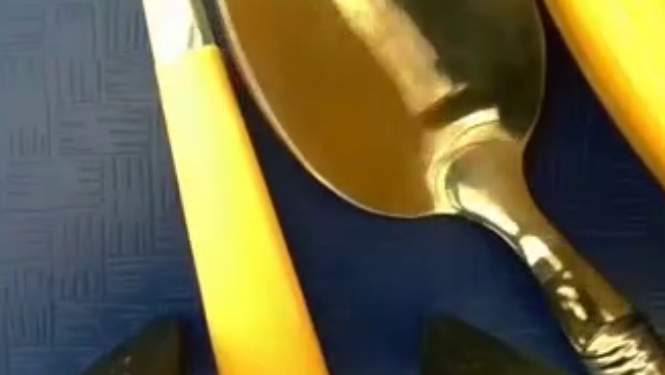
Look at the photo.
| distance camera to the spoon at (372, 47) | 10.4cm |
| the spot at pixel (166, 157) z-depth | 10.4cm |
| the spot at pixel (62, 243) z-depth | 10.2cm |
